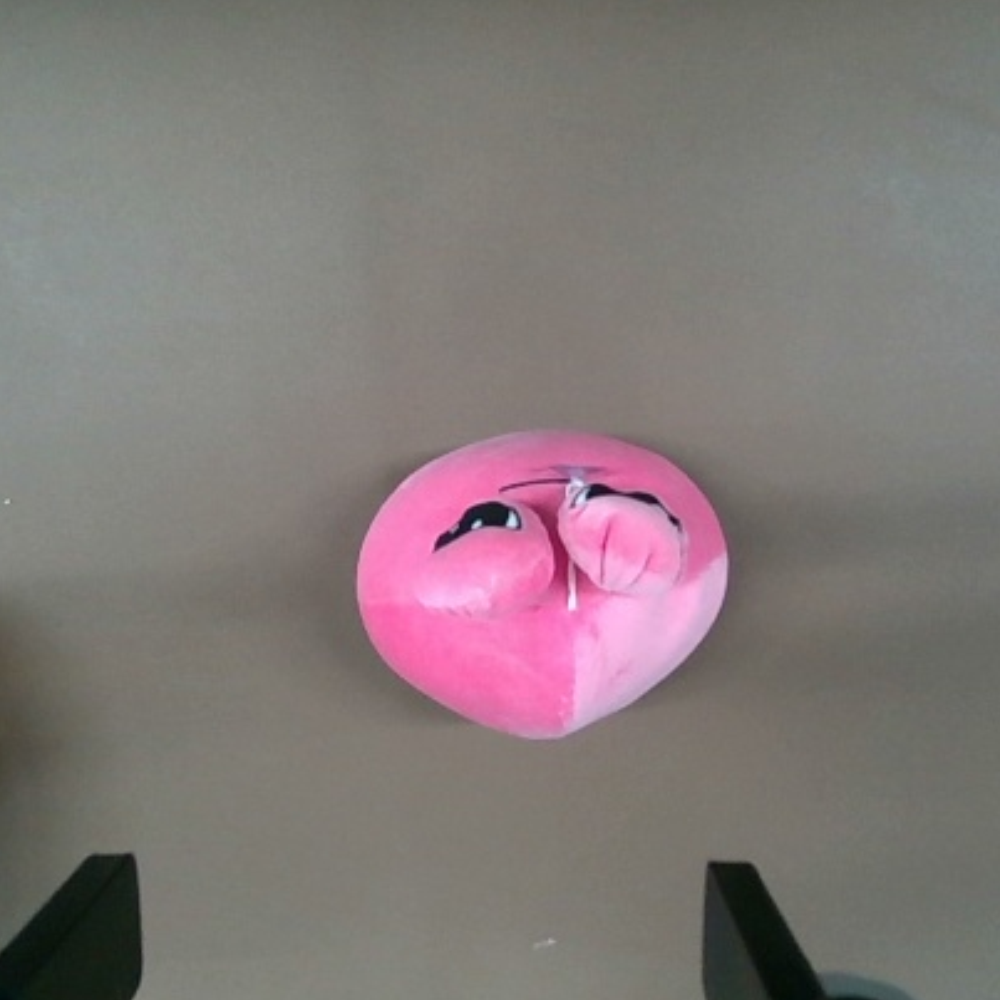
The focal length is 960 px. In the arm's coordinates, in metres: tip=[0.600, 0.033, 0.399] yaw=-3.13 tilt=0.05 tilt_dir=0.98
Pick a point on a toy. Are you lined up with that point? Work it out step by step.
Toy: pixel (542, 571)
Where the gripper would land: (479, 597)
Gap right in the picture ≈ 0.025 m
Gap up in the picture ≈ 0.010 m
Picture right, in the arm's axes = (cos(yaw), sin(yaw)) = (cos(-3.13), sin(-3.13)) = (-1.000, -0.012)
Picture up, in the arm's axes = (-sin(yaw), cos(yaw)) = (0.012, -1.000)
Move = gap right × picture right + gap up × picture up = 0.025 × (-1.000, -0.012) + 0.010 × (0.012, -1.000) = (-0.025, -0.010) m
Goal = tip + move = (0.600, 0.033) + (-0.025, -0.010) = (0.575, 0.023) m
Distance to move = √((-0.025)² + (-0.010)²) = 0.027 m
Lined up (within 0.02 m)? 0.027 ≥ 0.02, so no
